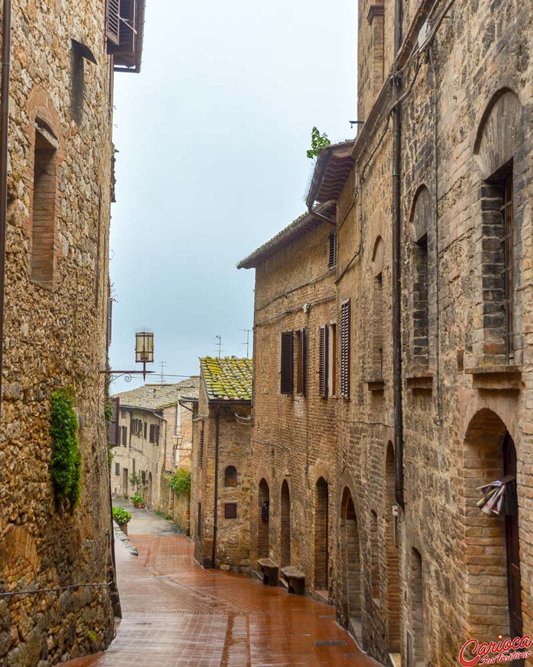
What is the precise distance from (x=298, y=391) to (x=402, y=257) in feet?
28.5

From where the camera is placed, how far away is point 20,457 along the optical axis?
6887 mm

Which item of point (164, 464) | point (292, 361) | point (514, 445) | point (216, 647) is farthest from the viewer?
point (164, 464)

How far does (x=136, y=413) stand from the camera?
44.2 metres

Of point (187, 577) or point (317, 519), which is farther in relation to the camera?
point (187, 577)

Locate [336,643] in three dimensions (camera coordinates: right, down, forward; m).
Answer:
(1.06, 4.72, 11.91)

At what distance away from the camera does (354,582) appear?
12953 mm

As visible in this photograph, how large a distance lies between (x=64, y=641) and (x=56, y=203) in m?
4.60

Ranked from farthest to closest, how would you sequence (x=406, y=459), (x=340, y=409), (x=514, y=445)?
(x=340, y=409)
(x=406, y=459)
(x=514, y=445)

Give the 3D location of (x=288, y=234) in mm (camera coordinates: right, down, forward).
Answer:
(518, -2298, 18109)

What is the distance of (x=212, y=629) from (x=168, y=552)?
14.3 m

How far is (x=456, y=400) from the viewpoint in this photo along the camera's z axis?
271 inches

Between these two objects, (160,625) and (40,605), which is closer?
(40,605)

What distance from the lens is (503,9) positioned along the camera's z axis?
220 inches

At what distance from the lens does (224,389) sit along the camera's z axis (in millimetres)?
23766

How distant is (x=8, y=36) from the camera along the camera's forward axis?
612 centimetres

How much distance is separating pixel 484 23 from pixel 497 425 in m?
3.19

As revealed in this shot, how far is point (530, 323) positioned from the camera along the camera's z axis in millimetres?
5055

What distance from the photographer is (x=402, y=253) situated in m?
9.30

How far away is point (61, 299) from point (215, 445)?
602 inches

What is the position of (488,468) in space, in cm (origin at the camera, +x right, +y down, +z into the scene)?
(186, 113, 655)

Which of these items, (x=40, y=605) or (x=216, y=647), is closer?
(x=40, y=605)

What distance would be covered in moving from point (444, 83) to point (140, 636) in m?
8.49
